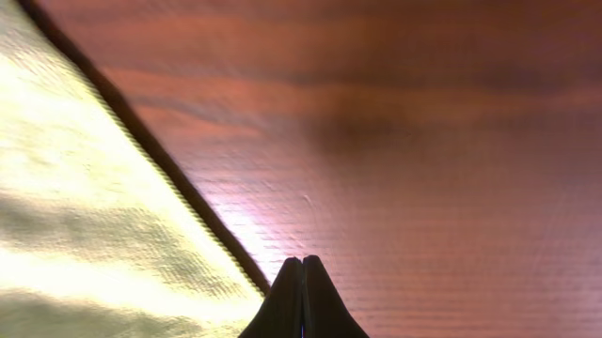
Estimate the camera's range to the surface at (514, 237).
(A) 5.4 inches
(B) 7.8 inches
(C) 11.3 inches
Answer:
(A)
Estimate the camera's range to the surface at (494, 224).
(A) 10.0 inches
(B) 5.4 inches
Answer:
(B)
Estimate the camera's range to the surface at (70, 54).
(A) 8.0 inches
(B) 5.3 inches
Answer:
(B)
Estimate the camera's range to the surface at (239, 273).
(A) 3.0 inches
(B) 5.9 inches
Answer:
(B)
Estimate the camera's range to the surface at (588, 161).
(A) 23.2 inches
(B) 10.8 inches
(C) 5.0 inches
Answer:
(C)
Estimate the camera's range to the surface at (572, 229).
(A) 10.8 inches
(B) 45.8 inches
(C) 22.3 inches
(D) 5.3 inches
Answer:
(D)
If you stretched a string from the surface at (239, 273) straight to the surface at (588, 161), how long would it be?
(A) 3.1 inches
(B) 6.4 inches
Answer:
(B)
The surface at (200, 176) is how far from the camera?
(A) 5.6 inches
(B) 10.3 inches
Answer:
(A)
